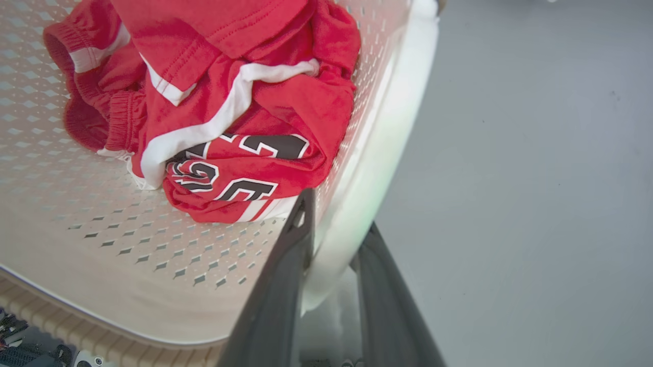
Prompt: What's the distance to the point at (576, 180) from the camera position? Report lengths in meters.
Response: 0.38

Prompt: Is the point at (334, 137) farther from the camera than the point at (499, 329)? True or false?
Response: False

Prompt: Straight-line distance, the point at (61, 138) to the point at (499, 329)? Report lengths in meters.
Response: 0.60

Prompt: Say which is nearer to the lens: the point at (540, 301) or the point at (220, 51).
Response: point at (220, 51)

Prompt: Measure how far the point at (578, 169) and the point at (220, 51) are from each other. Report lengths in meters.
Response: 0.53

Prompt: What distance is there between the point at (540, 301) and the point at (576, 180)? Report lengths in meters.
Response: 0.20

